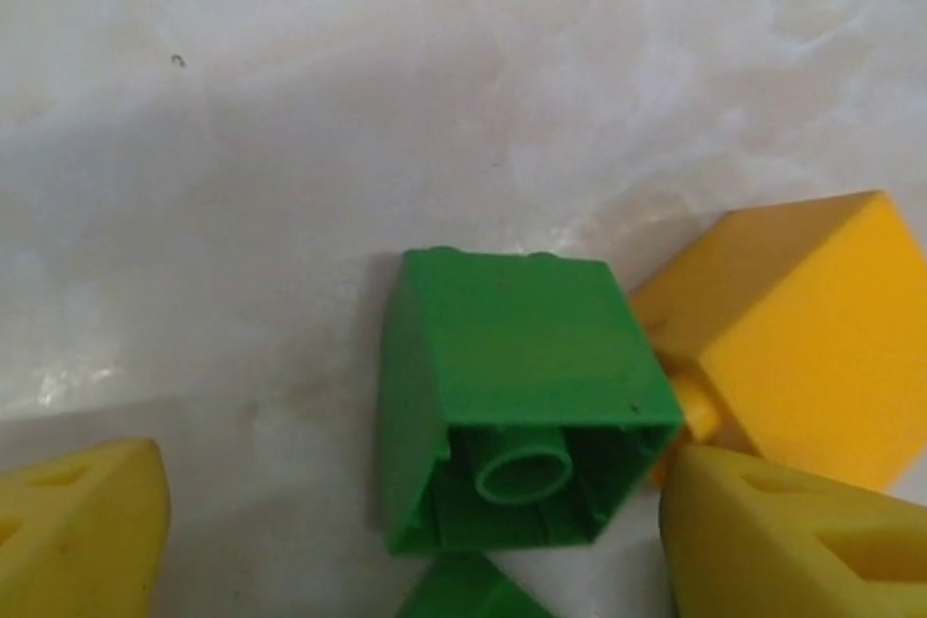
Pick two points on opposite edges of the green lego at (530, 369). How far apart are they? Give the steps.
Physical size: about 4.1 cm
Opposite edges: (530, 256), (530, 547)
Size in the image = 547 - 256 = 291 px
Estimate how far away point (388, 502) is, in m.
0.103
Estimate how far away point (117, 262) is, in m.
0.105
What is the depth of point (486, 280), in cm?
10.4
